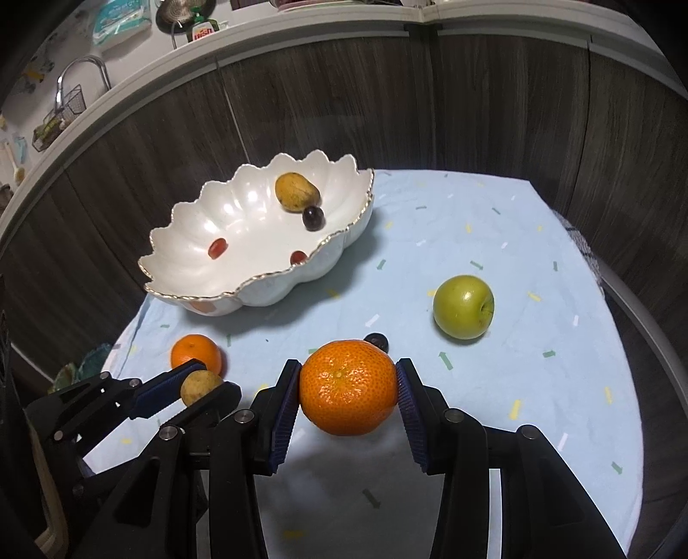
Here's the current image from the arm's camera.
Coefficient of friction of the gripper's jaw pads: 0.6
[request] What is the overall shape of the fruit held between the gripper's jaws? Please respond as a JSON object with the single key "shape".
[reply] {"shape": "round"}
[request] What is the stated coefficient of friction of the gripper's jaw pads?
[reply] It is 0.6.
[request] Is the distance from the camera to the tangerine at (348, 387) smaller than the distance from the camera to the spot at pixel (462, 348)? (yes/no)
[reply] yes
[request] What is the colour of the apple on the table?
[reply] The apple is green.
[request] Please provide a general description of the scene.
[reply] A black gripper holds a piece of fruit above a covered table, on which further fruit and a decorative bowl are arranged. Dark wood-grain panels stand behind the table, and a countertop with a tap is visible at the upper left.
